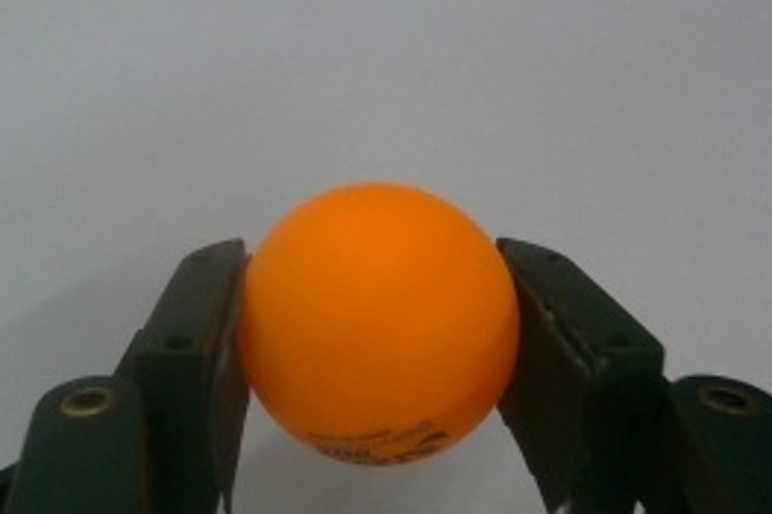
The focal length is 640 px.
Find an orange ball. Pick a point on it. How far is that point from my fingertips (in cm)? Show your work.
Where the fingertips would meet: at (363, 295), depth ≈ 11.4 cm
Orange ball: at (380, 321), depth ≈ 6.5 cm
Ahead = object depth - fingertip depth = 6.5 - 11.4 = -4.9 cm
Right of the fingertips ≈ -0.2 cm
Down from the fingertips ≈ 0.0 cm
Distance = √(ahead² + right² + down²) = √((-4.9)² + (-0.2)² + 0.0²) = 4.9 cm
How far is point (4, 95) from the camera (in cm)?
18.4
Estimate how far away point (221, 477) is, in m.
0.08
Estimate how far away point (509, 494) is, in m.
0.14
